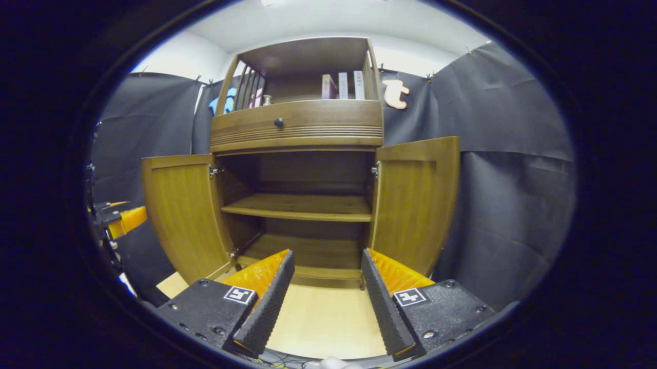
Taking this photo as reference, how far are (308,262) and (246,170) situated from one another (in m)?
0.534

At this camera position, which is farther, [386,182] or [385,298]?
[386,182]

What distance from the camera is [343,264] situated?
0.601 m

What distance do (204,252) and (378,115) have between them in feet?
2.457

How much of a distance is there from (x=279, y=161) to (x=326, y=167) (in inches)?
9.13

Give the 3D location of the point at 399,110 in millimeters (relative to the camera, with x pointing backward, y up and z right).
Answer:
(-892, 579, 457)

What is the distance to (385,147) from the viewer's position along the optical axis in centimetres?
35.2

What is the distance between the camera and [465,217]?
0.655 metres

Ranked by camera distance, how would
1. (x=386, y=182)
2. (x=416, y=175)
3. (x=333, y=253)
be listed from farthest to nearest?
(x=333, y=253)
(x=386, y=182)
(x=416, y=175)

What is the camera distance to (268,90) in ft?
2.457

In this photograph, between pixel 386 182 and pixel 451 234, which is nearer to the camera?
pixel 386 182

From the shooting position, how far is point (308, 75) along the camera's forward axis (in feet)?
2.378

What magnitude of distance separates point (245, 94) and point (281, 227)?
806 mm

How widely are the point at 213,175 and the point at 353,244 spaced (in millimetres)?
707

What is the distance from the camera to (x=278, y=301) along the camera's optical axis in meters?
0.082

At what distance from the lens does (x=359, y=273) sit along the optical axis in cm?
54.4

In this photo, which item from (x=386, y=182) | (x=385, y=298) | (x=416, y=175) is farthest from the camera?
(x=386, y=182)

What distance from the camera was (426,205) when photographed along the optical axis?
19.8 cm

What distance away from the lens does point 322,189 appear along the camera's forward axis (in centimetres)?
78.9

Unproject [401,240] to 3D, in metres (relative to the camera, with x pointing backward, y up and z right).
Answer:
(-0.273, -0.110, 0.135)

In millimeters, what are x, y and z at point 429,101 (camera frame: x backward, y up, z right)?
(-885, 730, 742)

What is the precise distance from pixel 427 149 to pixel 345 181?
0.590 m

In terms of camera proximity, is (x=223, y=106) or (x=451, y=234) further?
(x=451, y=234)
